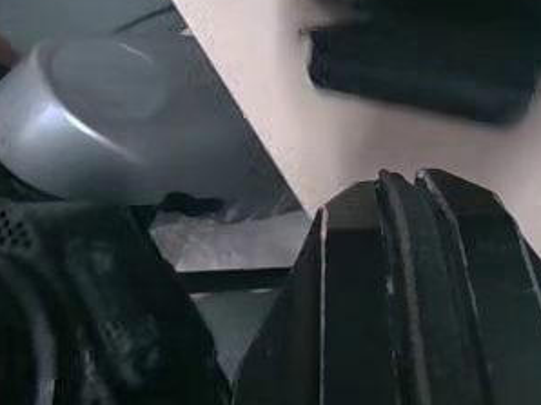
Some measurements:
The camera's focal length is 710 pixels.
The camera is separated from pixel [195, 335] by 24.7 centimeters.
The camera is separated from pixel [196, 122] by 33.2 centimeters.
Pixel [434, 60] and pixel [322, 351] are 4.3 centimeters apart.
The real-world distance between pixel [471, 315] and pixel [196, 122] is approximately 27.8 centimeters.
